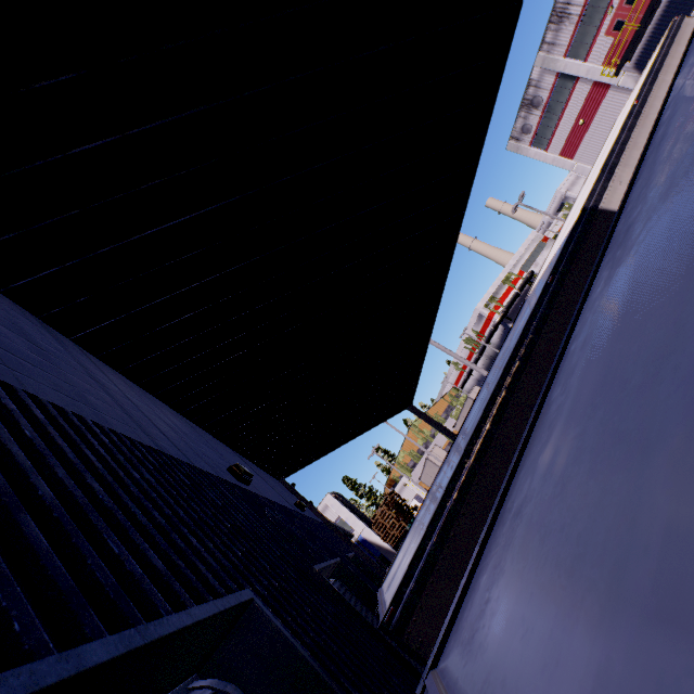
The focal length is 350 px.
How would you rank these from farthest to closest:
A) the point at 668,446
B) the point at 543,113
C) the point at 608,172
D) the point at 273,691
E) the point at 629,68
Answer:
the point at 543,113, the point at 629,68, the point at 608,172, the point at 273,691, the point at 668,446

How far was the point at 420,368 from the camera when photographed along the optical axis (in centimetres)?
1210

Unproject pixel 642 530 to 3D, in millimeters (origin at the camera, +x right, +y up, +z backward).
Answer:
(565, -352, -664)

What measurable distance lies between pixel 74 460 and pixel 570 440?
2.08 m

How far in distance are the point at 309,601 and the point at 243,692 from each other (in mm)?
1154

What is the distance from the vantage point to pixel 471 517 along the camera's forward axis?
3672 millimetres

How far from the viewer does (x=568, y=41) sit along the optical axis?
30219mm

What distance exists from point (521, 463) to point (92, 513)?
1.84m

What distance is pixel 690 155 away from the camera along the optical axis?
1.61 m

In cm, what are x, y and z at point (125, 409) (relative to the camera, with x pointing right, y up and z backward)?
(-216, -61, -338)

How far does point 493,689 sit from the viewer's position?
878 millimetres

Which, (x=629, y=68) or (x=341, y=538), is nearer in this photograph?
(x=341, y=538)

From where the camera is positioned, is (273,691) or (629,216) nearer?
(273,691)

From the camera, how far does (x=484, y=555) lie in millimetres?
1493

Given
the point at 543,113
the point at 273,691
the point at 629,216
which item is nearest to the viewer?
the point at 273,691

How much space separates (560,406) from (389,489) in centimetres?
6570

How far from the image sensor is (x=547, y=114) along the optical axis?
35.1 m

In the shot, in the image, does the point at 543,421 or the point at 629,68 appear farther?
the point at 629,68

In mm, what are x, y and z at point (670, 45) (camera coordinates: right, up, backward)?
(7754, 7234, -8312)

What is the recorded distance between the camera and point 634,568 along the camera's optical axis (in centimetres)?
63

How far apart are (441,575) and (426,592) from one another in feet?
0.71

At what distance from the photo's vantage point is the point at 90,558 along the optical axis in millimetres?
1079

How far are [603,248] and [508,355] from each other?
10.1 ft
